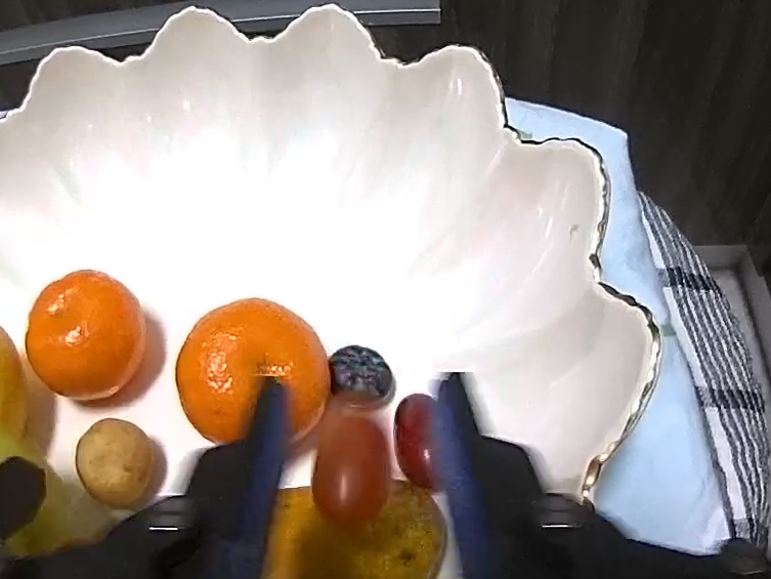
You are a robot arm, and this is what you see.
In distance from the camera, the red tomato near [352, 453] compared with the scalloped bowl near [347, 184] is closer.
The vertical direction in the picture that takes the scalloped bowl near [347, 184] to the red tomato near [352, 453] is down.
